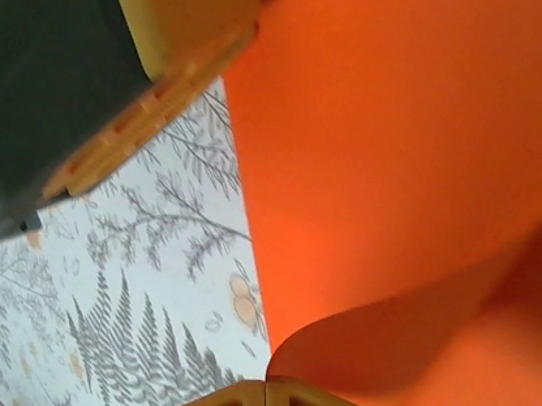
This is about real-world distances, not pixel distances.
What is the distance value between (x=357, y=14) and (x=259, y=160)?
0.046 metres

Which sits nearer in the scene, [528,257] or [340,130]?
[528,257]

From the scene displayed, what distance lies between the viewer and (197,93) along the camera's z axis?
13.1cm

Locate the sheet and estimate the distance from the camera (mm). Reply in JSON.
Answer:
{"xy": [431, 128], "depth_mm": 101}

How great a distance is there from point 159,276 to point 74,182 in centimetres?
9.1

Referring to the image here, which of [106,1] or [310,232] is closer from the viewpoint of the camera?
[106,1]

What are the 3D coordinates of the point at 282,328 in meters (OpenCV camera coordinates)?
(0.003, 0.037, 0.149)

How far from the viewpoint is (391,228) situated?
0.373 ft

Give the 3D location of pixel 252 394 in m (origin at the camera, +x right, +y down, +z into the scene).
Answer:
(-0.003, 0.031, 0.082)

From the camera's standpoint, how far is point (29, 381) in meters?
0.382

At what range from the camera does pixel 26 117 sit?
0.276ft

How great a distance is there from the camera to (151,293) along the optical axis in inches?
7.93

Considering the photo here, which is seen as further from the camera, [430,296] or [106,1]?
[430,296]

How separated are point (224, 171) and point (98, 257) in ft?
0.356

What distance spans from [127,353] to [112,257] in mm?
49

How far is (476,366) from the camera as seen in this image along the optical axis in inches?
4.23

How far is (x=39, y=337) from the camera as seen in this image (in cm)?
33.0

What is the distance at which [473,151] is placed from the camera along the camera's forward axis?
9.7 cm
